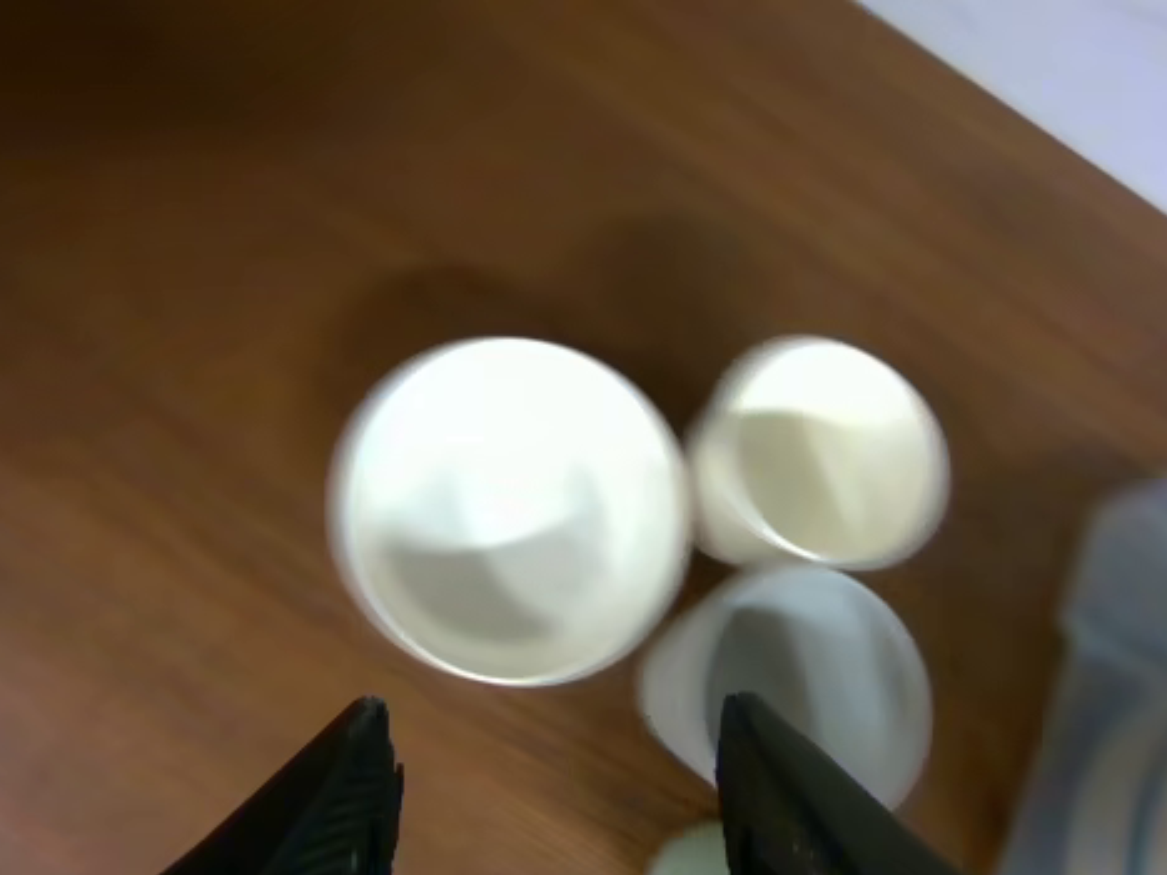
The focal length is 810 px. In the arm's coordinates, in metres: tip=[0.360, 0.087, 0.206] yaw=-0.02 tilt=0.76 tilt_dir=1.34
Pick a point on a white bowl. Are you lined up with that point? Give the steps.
White bowl: pixel (509, 514)
Spot straight below the gripper: (444, 700)
Gap right in the picture ~ 0.022 m
Gap up in the picture ~ 0.071 m
Picture right, in the arm's axes = (cos(yaw), sin(yaw)) = (cos(-0.02), sin(-0.02)) = (1.000, -0.020)
Picture up, in the arm's axes = (-sin(yaw), cos(yaw)) = (0.020, 1.000)
Move = gap right * picture right + gap up * picture up = 0.022 * (1.000, -0.020) + 0.071 * (0.020, 1.000) = (0.023, 0.071) m
New position = tip + move = (0.360, 0.087) + (0.023, 0.071) = (0.383, 0.158) m
Length of the move = sqrt(0.023**2 + 0.071**2) = 0.075 m
Lined up (within 0.02 m)? 0.075 >= 0.02, so no
